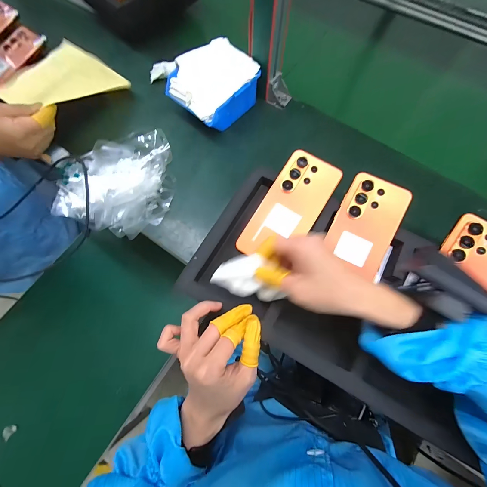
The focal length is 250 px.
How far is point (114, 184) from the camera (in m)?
0.41
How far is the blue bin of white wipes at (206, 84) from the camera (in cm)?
45.8
